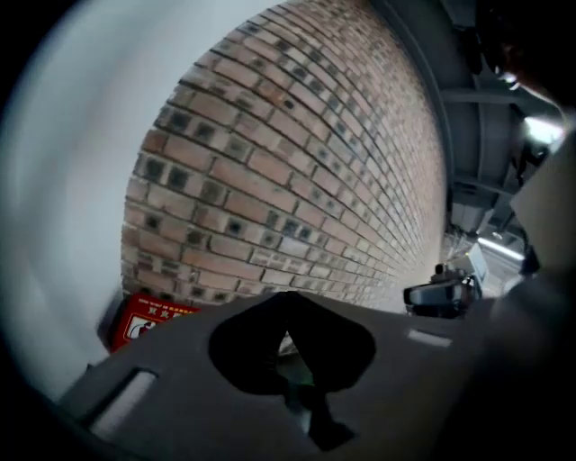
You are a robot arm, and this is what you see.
Input: Depth reading at the brick wall at (298, 162)? Report lengths in centimeters. Return JSON.
Output: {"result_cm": 35.4}
Input: How far from the camera would you say the surface at (389, 271) is? Report lengths in centimeters. Return JSON.
Output: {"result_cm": 91.7}
Input: distance camera the surface at (362, 127)
Report lengths in centimeters. Return JSON.
Output: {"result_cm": 40.3}
Input: whether the surface at (306, 259) is farther from the viewer than the surface at (261, 212)
Return JSON.
Output: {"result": true}
Input: In this picture, how far from the camera is the surface at (330, 202)? Report lengths in centimeters. Return JSON.
Output: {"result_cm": 44.4}
Input: What's the range from the camera to the surface at (192, 244)? Report lengths in centimeters. Return JSON.
Output: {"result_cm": 30.7}
Input: Looking at this photo, what's the depth of the surface at (255, 111)? Report lengths in centimeters. Return JSON.
Output: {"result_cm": 26.6}
